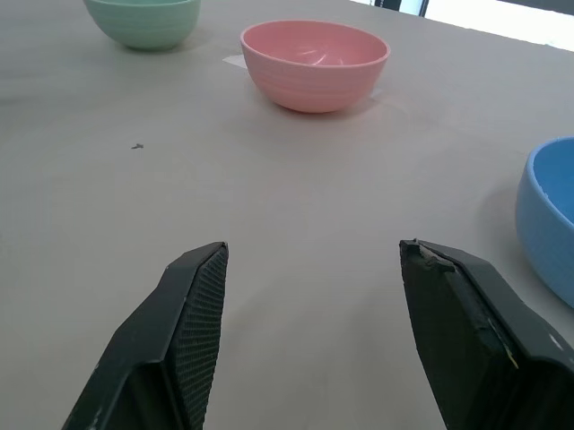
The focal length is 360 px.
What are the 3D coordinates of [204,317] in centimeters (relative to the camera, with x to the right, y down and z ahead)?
(-1.7, 2.2, 7.5)

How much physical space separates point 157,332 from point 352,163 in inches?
9.42

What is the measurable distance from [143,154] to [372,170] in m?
0.175

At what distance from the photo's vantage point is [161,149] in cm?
27.1

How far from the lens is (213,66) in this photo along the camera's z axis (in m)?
0.401

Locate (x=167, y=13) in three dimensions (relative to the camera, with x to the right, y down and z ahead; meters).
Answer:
(-0.124, -0.217, 0.376)

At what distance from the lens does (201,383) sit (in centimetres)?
7.2

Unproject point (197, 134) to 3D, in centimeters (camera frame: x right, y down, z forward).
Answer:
(-7.0, -6.6, 29.1)

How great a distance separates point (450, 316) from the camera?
70 mm

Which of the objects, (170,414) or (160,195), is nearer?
(170,414)

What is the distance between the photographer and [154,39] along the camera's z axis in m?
0.398

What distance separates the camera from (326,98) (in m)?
0.293

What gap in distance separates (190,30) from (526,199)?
1.296 ft

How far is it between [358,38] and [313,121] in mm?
110

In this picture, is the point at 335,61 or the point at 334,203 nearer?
the point at 334,203

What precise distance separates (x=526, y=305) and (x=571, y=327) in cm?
15.6

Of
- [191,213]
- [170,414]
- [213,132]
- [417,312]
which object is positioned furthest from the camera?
[213,132]

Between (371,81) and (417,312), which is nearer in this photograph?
(417,312)

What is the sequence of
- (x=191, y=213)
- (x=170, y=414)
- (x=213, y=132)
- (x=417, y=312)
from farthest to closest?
(x=213, y=132), (x=191, y=213), (x=417, y=312), (x=170, y=414)

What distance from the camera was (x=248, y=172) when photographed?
10.19 inches

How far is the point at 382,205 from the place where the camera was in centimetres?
24.3

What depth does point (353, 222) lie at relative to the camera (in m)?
0.227

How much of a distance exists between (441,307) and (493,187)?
9.30 inches
